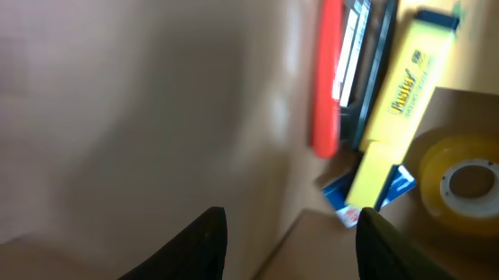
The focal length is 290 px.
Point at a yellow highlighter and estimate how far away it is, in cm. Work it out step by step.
Position in the image: (421, 52)
Edges: (376, 101), (421, 117)
Size in pixels = √((421 - 376)² + (117 - 101)²) = 48 px
Actual size ≈ 2.6 cm
Distance = focal length · actual size / size in pixels = 290 · 2.6 / 48 = 15.7 cm
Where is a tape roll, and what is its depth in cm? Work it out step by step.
Position in the image: (486, 216)
Edges: (479, 136), (479, 234)
Size in pixels = 234 - 136 = 98 px
Actual size ≈ 5.6 cm
Distance = focal length · actual size / size in pixels = 290 · 5.6 / 98 = 16.6 cm
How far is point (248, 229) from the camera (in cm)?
24.3
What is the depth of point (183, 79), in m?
0.244
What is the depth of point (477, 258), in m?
0.179
